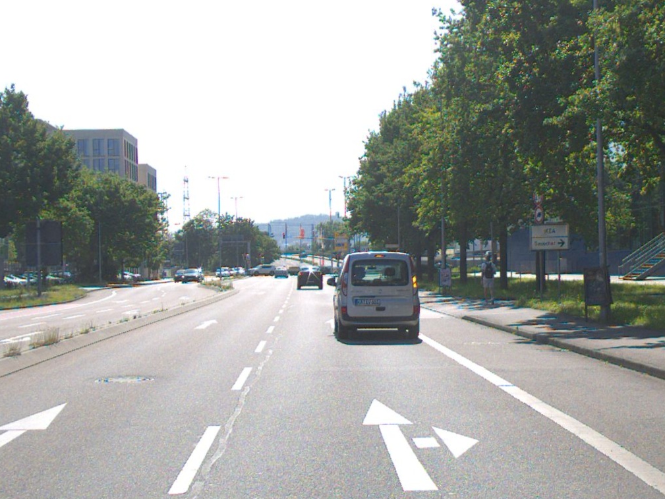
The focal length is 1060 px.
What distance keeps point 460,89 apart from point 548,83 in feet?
58.0

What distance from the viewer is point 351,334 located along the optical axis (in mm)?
24107

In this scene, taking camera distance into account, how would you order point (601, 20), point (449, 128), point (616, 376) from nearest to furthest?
point (616, 376) < point (601, 20) < point (449, 128)

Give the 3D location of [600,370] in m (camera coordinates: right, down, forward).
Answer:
(3.84, 1.64, 14.99)

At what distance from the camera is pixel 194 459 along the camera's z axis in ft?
27.7

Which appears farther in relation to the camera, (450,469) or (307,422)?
(307,422)

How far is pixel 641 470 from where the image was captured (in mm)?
7581

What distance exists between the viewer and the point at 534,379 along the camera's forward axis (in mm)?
13970

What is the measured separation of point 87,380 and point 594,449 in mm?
8191

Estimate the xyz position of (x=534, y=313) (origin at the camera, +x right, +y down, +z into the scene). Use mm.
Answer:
(5694, 1724, 29731)

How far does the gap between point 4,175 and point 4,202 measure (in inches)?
77.8

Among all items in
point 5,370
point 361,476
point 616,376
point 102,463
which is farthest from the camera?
point 5,370

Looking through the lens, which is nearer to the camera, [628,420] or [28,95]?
[628,420]

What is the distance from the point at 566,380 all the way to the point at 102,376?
254 inches

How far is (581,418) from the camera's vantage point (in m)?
10.1

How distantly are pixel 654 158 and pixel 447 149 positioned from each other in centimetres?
2006

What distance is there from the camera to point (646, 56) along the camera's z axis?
826 inches

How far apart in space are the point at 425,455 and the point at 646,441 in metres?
2.03

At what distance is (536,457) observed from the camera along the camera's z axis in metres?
8.19

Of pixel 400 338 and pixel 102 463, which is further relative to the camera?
pixel 400 338

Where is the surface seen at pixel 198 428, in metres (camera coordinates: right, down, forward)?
(-1.25, 1.60, 10.03)

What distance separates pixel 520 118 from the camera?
29731mm

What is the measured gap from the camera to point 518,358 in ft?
56.4
